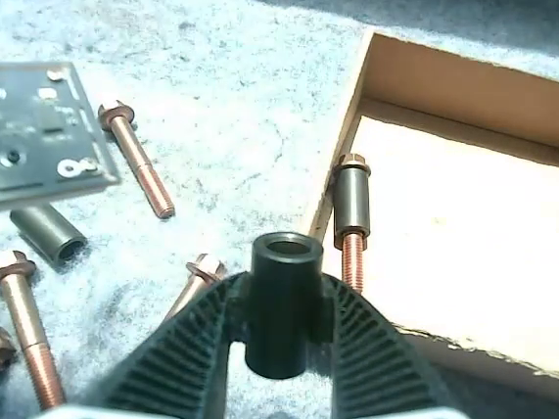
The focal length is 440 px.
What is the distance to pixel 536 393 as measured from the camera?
7.45 inches

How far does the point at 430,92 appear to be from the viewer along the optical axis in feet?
0.844

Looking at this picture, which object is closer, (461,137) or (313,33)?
(461,137)

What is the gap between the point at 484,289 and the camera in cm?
21.9

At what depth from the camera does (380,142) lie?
26.0 centimetres

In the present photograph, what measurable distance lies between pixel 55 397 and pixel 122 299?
47 mm

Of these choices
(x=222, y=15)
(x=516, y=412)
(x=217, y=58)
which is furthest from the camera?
(x=222, y=15)

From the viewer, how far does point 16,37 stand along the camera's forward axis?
28.8 cm

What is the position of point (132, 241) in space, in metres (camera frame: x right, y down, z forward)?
(-0.073, 0.016, 0.225)

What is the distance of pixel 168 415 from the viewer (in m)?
0.079

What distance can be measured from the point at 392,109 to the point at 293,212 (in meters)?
0.097

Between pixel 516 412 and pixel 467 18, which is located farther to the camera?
pixel 467 18

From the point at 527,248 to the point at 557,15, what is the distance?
8.43 inches

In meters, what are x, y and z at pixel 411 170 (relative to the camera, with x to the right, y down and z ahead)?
(0.076, -0.022, 0.251)

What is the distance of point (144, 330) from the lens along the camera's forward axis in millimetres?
204

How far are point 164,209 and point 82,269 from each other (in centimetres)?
4.7

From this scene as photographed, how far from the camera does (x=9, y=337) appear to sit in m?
0.198

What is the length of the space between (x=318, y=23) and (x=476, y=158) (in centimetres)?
14.5

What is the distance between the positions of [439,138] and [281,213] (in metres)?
0.109

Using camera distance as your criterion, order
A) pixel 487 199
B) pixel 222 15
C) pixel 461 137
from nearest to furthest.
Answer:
pixel 487 199, pixel 461 137, pixel 222 15

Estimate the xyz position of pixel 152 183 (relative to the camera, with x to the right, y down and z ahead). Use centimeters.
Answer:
(-6.6, -1.4, 23.3)

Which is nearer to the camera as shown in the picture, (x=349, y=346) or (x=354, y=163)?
(x=349, y=346)

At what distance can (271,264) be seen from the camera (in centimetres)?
10.8
